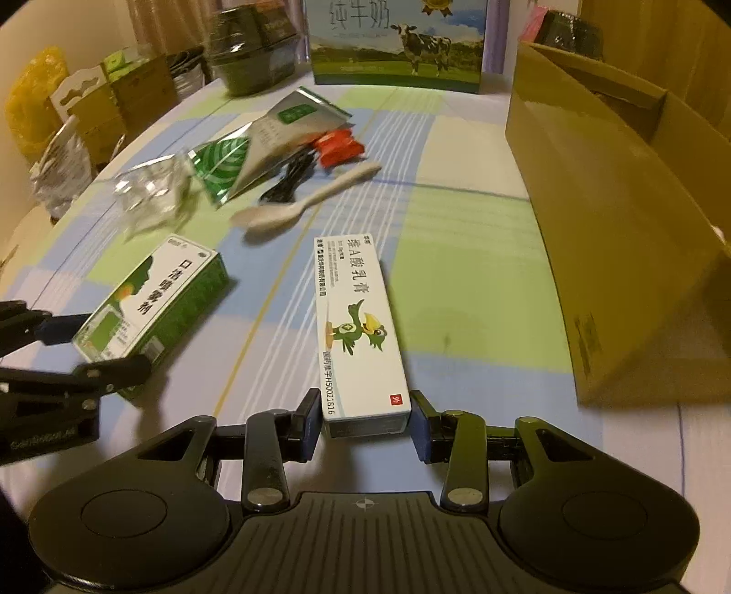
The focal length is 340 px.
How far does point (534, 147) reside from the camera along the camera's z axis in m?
0.25

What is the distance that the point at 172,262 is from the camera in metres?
0.21

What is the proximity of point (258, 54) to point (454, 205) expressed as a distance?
0.44 metres

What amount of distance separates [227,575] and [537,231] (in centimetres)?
29.5

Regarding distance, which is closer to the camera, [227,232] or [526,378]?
[526,378]

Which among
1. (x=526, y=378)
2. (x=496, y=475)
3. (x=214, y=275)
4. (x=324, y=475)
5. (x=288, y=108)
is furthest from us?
(x=288, y=108)

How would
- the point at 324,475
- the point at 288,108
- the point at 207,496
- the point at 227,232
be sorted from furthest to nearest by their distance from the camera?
1. the point at 288,108
2. the point at 227,232
3. the point at 324,475
4. the point at 207,496

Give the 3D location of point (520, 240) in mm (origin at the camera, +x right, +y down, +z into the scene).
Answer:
(125, -60, 250)

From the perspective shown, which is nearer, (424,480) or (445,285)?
(424,480)

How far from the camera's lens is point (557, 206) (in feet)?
0.69

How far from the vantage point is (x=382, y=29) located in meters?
0.38

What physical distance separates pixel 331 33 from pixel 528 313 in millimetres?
500

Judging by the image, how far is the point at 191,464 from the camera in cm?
6.4

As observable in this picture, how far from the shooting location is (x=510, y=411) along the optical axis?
0.562 ft

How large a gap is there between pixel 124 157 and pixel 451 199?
0.51 m

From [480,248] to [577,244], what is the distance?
0.08m

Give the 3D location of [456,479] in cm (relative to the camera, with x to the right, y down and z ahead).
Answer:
(1.9, 3.4, 6.3)

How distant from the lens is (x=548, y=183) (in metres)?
0.23

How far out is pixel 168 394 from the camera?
186mm

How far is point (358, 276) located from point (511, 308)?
108 mm

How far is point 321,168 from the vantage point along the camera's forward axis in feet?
1.05

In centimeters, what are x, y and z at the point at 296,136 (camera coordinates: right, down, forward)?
(-7.1, -18.9, 32.2)

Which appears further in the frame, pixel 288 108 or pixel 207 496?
pixel 288 108
